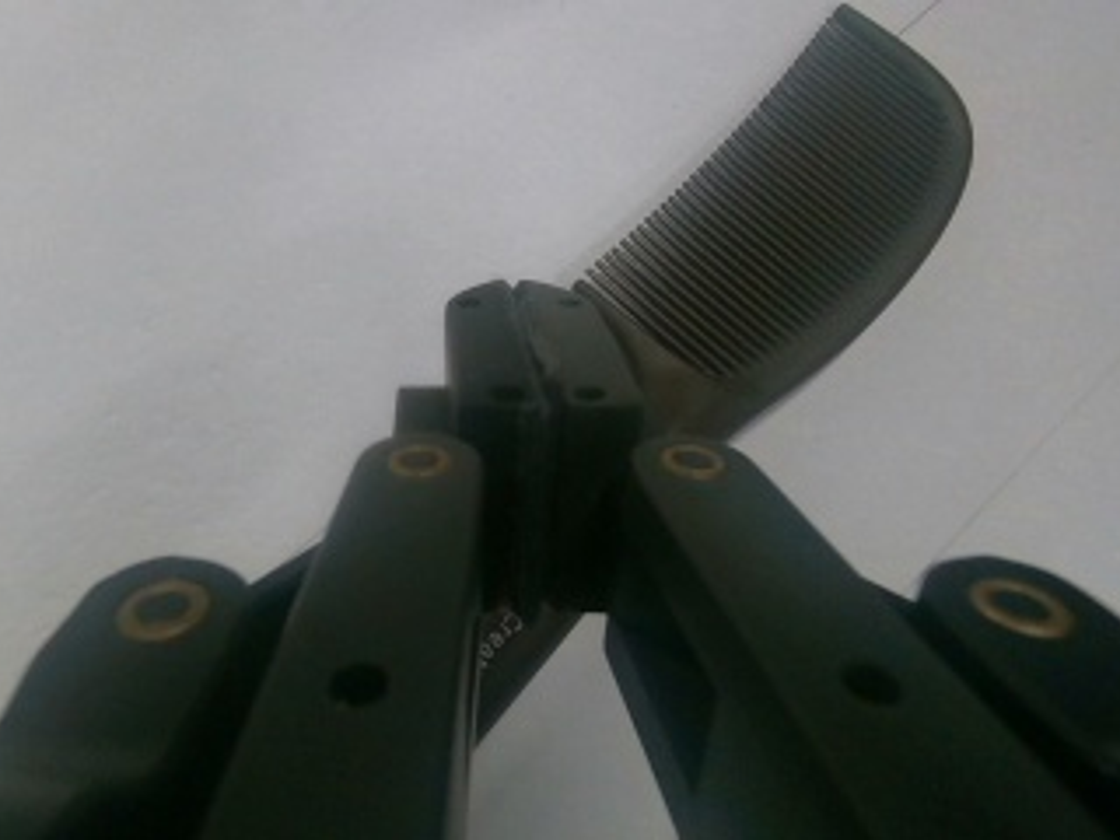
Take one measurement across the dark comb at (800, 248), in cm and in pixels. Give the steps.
True span ≈ 5.0 cm
Edge pixels: (709, 161), (871, 316)
Apparent span = √((871 − 709)² + (316 − 161)²) = 224 px
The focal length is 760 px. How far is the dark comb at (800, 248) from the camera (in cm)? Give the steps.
Depth = focal length × true span / apparent span = 760 × 5.0 / 224 = 17.0 cm
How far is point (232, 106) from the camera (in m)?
0.164
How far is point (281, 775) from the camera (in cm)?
4.8
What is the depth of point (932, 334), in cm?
17.2
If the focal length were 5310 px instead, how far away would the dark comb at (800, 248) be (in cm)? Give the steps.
Depth = focal length × true span / apparent span = 5310 × 5.0 / 224 = 118.5 cm
